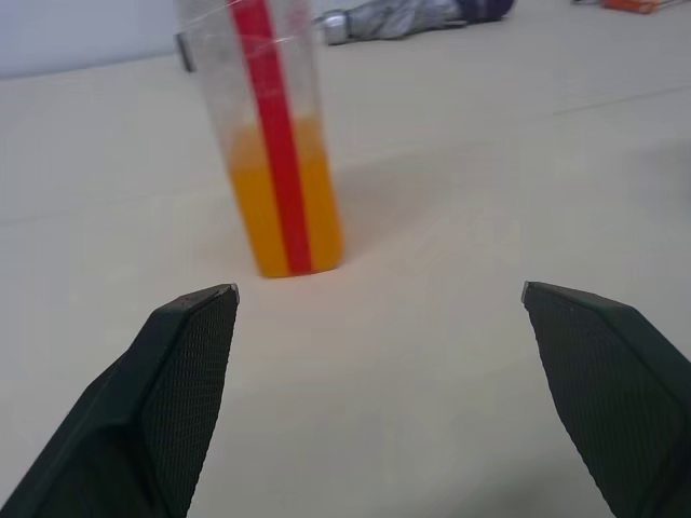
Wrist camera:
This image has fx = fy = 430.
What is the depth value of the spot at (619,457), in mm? Roughly 69 mm
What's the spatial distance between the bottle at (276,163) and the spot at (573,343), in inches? Roughly 4.8 in
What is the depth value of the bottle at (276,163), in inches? Roughly 6.6 in
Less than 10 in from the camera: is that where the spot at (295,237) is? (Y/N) Y
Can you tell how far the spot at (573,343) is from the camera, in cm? Roughly 8.2 cm
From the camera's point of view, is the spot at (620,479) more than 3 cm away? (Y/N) Y
